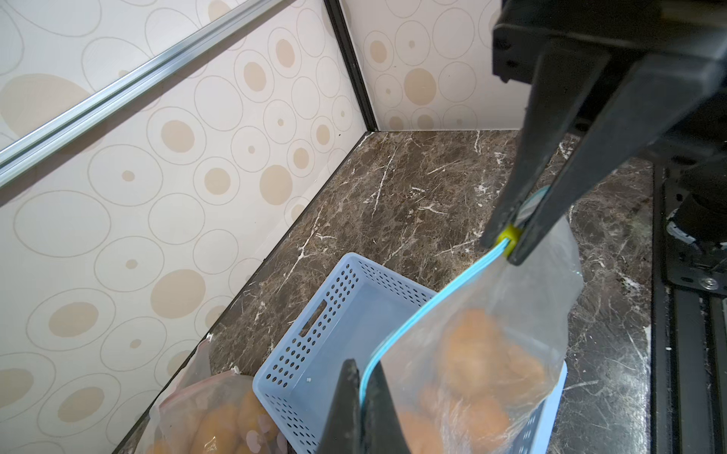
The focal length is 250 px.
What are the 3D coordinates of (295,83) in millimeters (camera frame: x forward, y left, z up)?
(698, 180, 367)

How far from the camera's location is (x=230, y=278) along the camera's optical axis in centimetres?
65.5

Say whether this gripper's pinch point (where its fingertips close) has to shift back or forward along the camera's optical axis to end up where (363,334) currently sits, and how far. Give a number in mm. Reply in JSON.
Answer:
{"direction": "forward", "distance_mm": 358}

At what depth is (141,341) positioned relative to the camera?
52.5cm

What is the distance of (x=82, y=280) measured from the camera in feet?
1.455

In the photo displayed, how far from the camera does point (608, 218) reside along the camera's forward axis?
429 mm

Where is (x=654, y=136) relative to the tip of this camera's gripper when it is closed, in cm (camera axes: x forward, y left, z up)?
(-1.1, -9.8, 7.8)

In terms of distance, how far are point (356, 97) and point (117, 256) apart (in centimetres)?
76.8

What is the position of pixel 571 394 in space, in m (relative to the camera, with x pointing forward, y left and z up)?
(0.316, -0.262, -0.196)

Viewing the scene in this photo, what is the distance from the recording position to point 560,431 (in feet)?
0.980

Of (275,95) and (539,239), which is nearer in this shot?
(539,239)

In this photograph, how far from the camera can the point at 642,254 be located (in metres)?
0.380

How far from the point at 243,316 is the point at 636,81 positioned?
2.181 ft

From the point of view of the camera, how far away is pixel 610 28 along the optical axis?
0.087 m

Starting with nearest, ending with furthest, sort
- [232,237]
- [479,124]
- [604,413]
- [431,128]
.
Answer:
[604,413]
[232,237]
[479,124]
[431,128]

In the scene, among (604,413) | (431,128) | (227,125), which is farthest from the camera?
(431,128)

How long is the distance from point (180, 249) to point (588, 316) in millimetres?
743

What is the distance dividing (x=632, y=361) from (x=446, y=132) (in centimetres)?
59.9

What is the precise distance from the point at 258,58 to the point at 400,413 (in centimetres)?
71.7

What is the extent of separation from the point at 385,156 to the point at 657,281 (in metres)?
0.605

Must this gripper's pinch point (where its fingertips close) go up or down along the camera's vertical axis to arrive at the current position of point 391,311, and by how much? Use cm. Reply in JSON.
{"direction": "down", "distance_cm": 9.4}

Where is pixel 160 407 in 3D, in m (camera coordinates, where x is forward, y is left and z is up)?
(0.263, 0.207, -0.176)

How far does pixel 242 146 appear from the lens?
62.1 centimetres

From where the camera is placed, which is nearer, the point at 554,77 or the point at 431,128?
the point at 554,77

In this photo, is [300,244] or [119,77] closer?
[119,77]

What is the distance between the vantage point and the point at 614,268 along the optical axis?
15.03 inches

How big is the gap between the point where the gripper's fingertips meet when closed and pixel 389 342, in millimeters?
14
